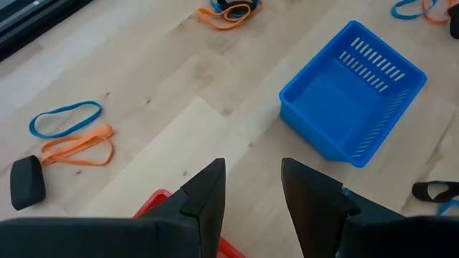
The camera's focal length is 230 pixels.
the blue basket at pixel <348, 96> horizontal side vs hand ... right
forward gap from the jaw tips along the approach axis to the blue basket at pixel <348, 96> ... 21.8 cm
